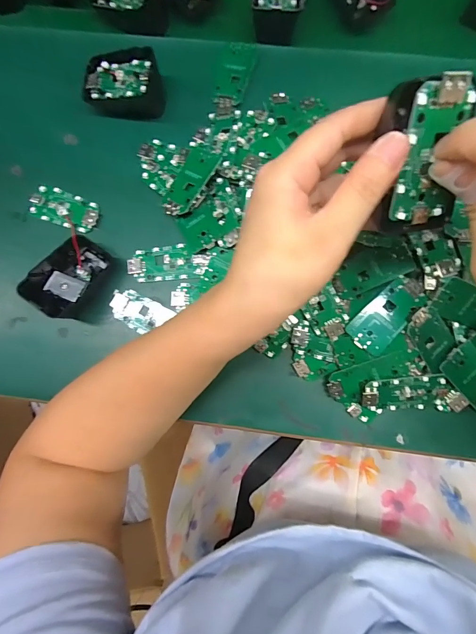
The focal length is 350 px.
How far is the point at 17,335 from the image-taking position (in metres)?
0.315

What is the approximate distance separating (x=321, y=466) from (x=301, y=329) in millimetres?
144

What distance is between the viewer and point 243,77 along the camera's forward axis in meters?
0.318

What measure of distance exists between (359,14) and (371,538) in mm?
426

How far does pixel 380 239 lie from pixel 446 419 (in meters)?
0.156

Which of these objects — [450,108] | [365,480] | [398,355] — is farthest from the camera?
[365,480]

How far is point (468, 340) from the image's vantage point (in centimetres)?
27.2

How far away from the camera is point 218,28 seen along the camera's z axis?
332 millimetres

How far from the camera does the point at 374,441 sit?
0.945 feet

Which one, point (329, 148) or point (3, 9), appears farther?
point (3, 9)

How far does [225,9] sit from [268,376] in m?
0.346

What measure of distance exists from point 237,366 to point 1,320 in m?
0.215

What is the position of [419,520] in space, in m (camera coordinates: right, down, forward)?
(0.152, 0.170, 0.291)

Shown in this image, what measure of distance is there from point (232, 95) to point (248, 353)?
9.14 inches

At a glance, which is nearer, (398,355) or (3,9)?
(398,355)

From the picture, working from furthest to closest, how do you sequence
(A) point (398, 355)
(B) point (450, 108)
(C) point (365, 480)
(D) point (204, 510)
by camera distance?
1. (D) point (204, 510)
2. (C) point (365, 480)
3. (A) point (398, 355)
4. (B) point (450, 108)

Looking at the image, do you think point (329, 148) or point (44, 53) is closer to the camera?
point (329, 148)

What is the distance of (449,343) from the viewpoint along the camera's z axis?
27.1cm

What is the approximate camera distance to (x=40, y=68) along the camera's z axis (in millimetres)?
321

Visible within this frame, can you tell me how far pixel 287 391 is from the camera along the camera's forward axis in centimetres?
29.5

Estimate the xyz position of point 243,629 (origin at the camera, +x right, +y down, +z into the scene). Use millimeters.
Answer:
(3, 149, 166)

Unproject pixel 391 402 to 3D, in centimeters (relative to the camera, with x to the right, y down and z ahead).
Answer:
(12.3, 6.8, 28.0)

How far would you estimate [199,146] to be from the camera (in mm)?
307
